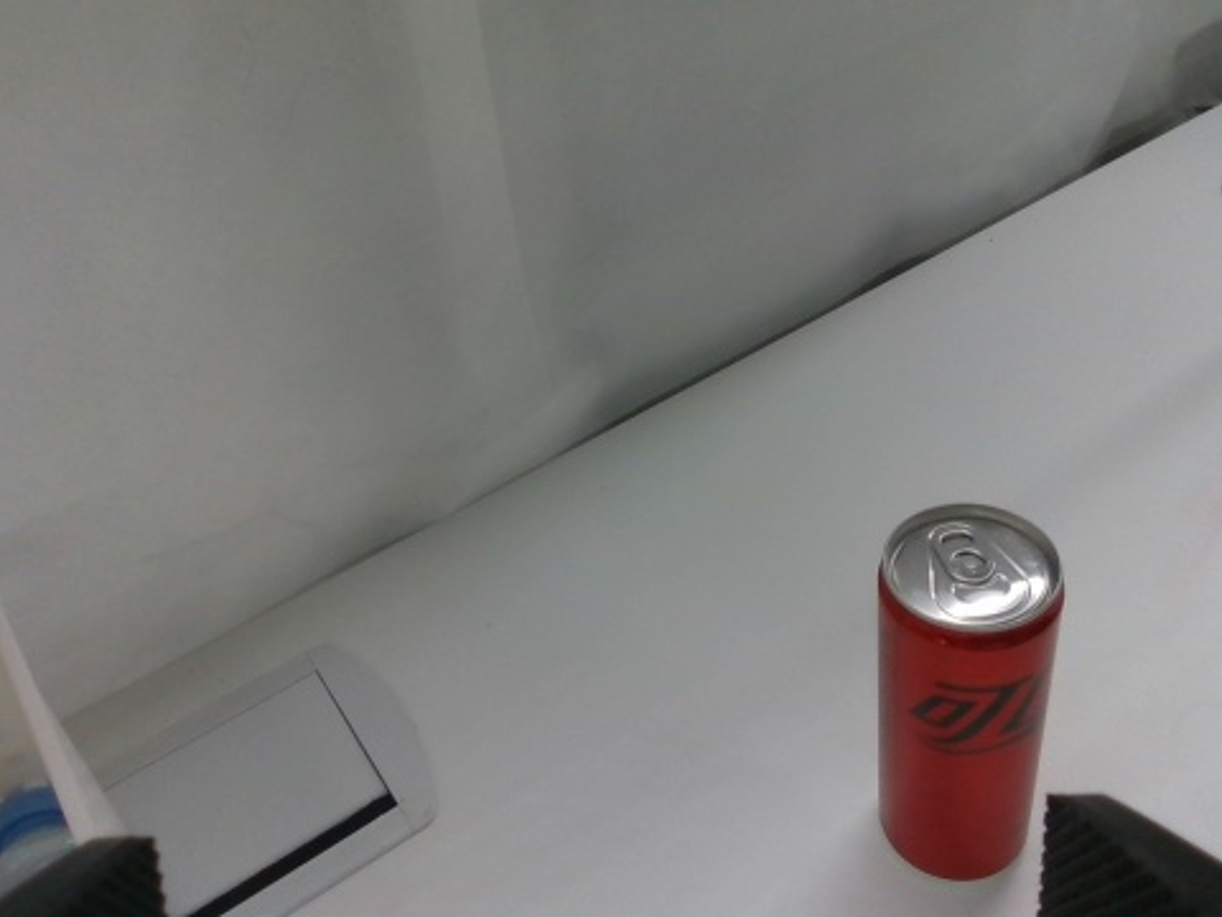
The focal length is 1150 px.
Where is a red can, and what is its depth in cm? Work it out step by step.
Position in the image: (968, 561)
Endpoints: (879, 691), (1047, 691)
Span in the image = 1047 − 879 = 168 px
Physical span ≈ 4.9 cm
Distance from the camera = focal length × physical span / span in the image = 1150 × 4.9 / 168 = 33.5 cm
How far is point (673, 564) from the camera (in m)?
0.538
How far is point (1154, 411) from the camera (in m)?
0.548
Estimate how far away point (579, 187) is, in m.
0.554
